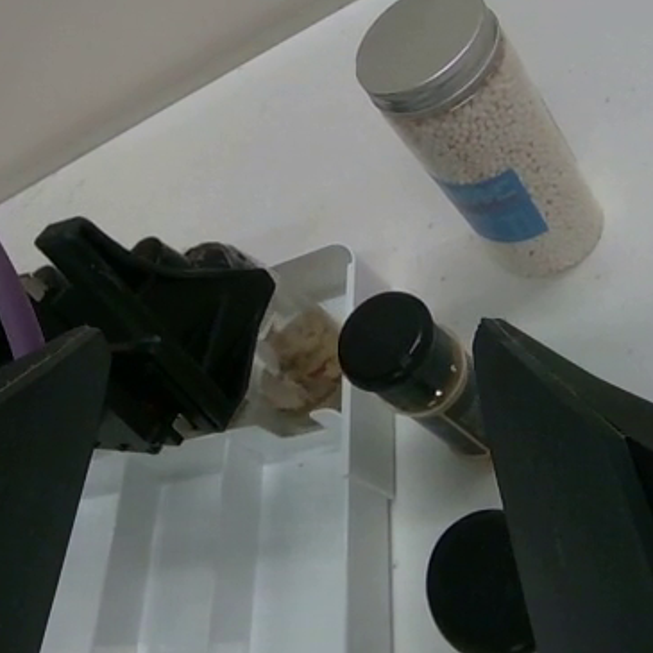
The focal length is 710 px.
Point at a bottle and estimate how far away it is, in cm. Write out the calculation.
Location: (399, 356)
Edges: (401, 411), (450, 335)
Size in pixels = √((450 − 401)² + (411 − 335)²) = 90 px
Real size ≈ 3.5 cm
Distance from the camera = focal length × real size / size in pixels = 710 × 3.5 / 90 = 27.6 cm
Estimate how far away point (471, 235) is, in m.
0.403
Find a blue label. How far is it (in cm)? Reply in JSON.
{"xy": [498, 206], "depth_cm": 31.4}
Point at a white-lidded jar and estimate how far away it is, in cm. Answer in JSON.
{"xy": [442, 72], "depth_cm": 25.9}
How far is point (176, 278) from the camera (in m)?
0.279
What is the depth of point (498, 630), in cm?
19.3
